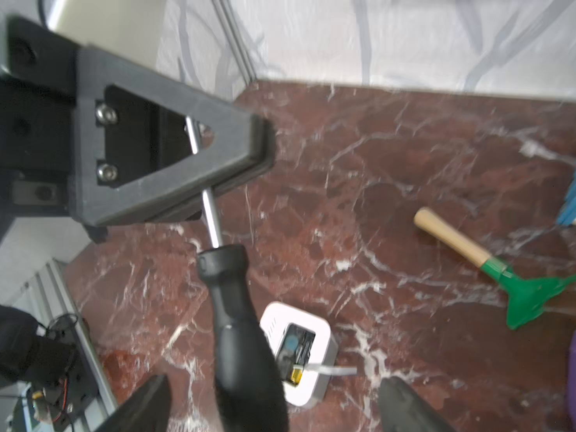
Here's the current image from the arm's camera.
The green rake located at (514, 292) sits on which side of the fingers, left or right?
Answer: Hmm, right.
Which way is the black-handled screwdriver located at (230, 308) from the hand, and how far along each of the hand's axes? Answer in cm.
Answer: The fingertips need to go 1.6cm to the left, 2.4cm up and 1.1cm forward.
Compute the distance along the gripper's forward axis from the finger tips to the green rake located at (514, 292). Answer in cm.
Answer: About 16.0cm along the axis.
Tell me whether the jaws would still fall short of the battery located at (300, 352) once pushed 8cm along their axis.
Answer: Yes
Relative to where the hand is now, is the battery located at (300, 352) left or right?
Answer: right
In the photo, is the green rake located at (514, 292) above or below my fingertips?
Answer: The green rake located at (514, 292) appears above the fingertips in the photo.
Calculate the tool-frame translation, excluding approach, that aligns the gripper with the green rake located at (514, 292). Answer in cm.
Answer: The in-plane displacement from the gripper axis to the green rake located at (514, 292) amounts to 25.1cm to the right and 8.4cm down.
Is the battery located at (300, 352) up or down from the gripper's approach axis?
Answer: In the gripper frame, pointing straight at the battery located at (300, 352) requires the gripper to move down.
